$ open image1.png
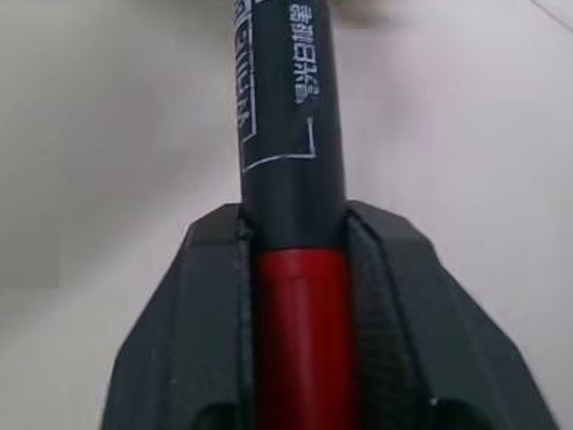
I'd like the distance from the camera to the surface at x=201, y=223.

Approximately 8.8 centimeters

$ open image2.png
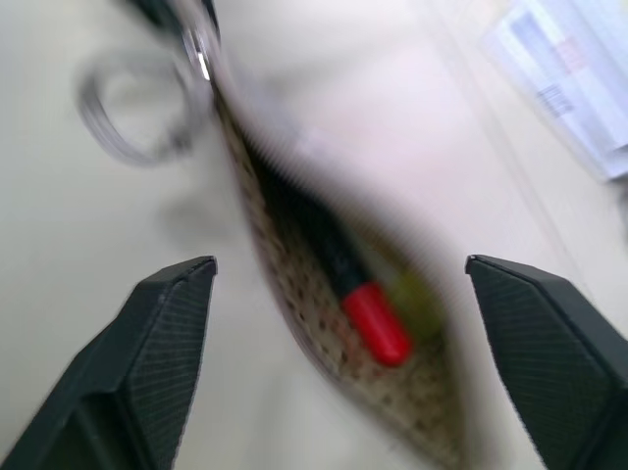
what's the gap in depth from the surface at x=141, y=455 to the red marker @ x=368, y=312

Approximately 14.2 centimeters

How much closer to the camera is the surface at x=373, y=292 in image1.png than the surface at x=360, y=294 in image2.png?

12.9 centimeters

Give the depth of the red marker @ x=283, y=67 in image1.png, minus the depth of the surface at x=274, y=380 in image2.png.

-9.0 centimeters

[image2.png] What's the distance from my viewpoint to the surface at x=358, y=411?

Approximately 19.6 centimeters

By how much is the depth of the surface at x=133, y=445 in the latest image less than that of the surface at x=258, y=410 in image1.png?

2.2 centimeters

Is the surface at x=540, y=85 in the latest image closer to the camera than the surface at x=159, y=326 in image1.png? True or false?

False

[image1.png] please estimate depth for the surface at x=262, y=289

Approximately 8.4 centimeters

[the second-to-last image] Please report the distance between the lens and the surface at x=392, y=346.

Approximately 6.7 centimeters

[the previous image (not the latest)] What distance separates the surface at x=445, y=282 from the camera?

Approximately 7.2 centimeters

